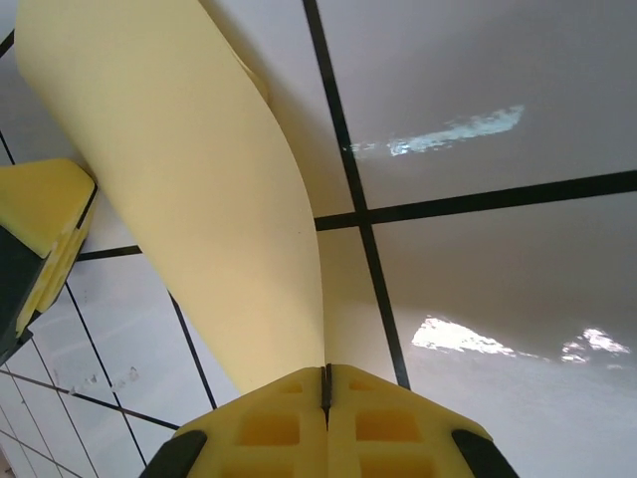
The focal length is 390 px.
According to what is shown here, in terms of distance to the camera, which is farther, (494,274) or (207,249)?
(207,249)

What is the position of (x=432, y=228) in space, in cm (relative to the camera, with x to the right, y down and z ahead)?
(2.8, -0.4, 9.6)

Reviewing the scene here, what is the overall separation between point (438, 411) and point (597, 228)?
48 mm

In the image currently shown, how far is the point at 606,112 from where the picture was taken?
0.07m

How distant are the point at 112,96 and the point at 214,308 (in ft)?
0.28

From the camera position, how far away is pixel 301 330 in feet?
0.42

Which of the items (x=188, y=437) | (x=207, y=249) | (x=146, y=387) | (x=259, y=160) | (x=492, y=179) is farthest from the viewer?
(x=146, y=387)

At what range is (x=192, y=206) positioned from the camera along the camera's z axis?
136 millimetres

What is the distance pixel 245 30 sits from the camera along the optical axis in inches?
4.14

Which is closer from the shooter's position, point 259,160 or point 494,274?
point 494,274

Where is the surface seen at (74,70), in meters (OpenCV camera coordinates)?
(-0.093, -0.066, 0.147)

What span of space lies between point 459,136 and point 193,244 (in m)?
0.10

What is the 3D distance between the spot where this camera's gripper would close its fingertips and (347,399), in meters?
0.02

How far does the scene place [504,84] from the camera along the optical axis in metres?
0.08

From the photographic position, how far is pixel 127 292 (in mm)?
189

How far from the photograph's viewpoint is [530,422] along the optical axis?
0.10 meters

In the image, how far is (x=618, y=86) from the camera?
69 millimetres

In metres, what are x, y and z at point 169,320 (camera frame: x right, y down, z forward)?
(-0.067, 0.035, 0.177)

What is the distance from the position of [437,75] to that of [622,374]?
0.248 feet

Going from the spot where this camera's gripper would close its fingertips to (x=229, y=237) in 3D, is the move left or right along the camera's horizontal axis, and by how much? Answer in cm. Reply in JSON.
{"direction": "left", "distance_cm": 3.2}

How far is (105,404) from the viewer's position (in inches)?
10.16

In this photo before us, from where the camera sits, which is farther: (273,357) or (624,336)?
(273,357)

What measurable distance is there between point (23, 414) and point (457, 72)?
49.6 centimetres

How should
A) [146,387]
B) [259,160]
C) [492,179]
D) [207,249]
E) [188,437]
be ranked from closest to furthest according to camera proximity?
[188,437], [492,179], [259,160], [207,249], [146,387]

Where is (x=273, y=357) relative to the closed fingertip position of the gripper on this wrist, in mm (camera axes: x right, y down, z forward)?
(-18, 7, 48)

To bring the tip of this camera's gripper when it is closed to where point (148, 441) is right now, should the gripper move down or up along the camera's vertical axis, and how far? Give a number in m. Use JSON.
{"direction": "down", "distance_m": 0.087}
